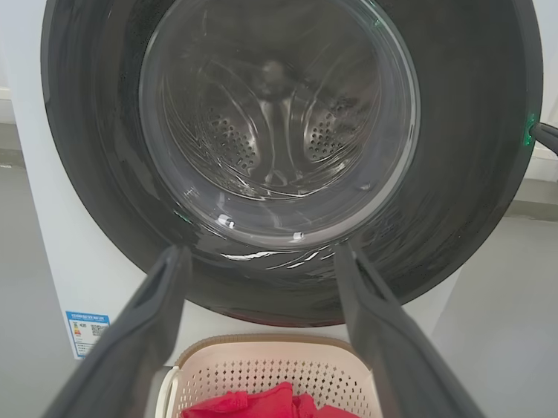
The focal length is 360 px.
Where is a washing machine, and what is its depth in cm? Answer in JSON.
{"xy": [276, 81], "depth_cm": 42.6}
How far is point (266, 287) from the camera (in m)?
0.486
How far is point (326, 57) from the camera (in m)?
0.402
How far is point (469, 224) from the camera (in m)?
0.384
